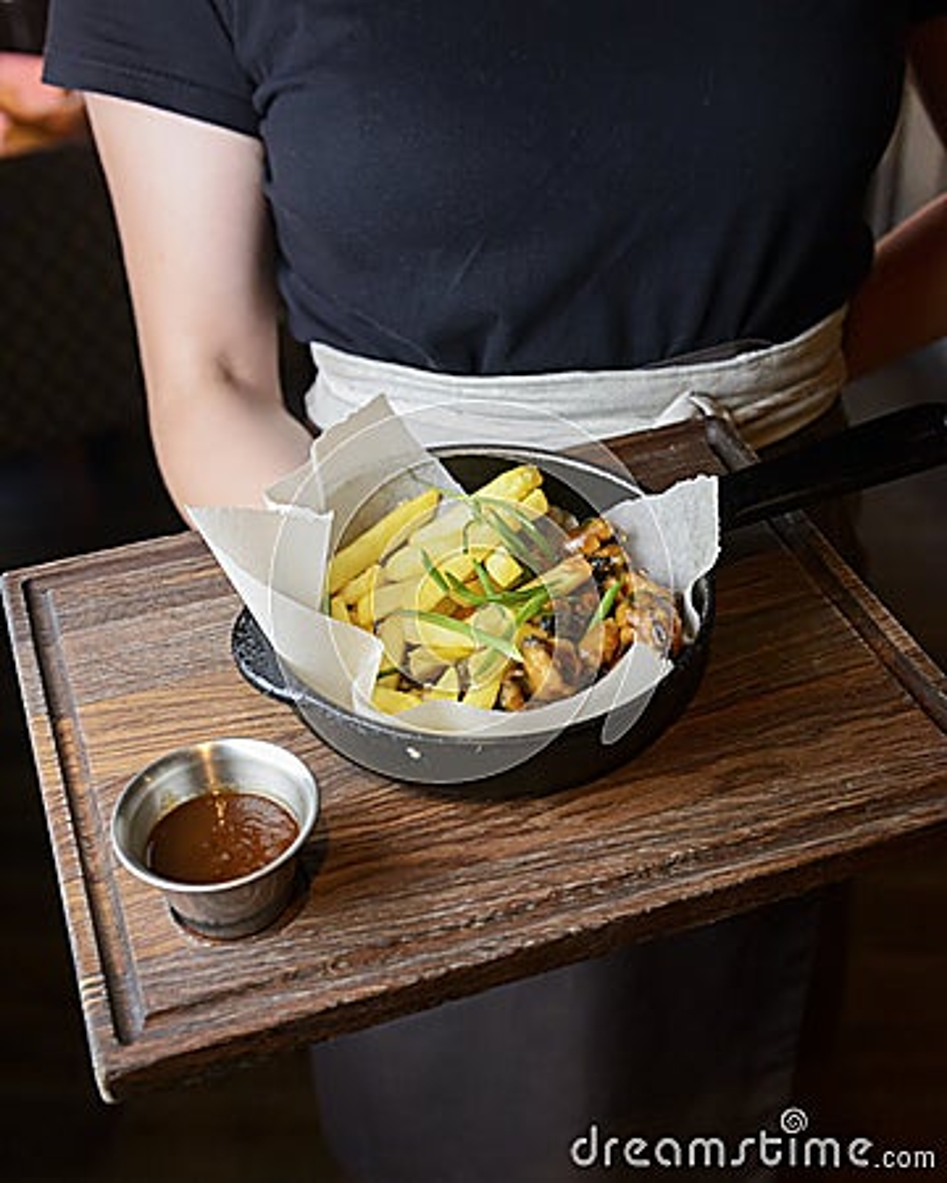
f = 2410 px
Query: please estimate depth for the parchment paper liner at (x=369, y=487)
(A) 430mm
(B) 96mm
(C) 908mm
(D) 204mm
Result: C
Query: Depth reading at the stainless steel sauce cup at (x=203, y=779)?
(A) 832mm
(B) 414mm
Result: A
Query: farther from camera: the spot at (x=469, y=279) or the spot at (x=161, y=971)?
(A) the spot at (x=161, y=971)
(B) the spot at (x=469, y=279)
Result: B
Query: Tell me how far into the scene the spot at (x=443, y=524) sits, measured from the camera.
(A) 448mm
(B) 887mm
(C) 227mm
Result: B
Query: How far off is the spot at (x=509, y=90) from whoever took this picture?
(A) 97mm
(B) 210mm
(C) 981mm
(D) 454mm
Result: C
